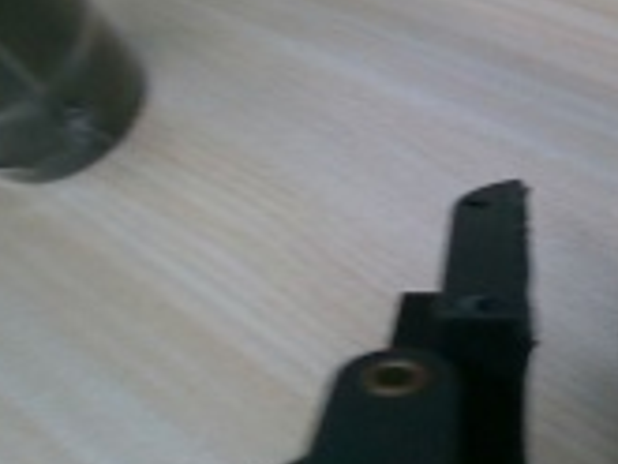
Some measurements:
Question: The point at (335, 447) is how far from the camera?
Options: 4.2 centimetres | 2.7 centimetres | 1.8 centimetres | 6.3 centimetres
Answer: 6.3 centimetres

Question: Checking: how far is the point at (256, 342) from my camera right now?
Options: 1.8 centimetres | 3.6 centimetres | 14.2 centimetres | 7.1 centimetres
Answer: 14.2 centimetres

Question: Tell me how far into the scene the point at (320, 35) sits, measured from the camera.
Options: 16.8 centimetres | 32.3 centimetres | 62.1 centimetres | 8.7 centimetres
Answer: 16.8 centimetres

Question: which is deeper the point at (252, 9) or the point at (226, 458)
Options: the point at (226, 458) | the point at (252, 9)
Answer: the point at (252, 9)

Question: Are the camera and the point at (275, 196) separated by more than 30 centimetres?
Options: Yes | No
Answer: No

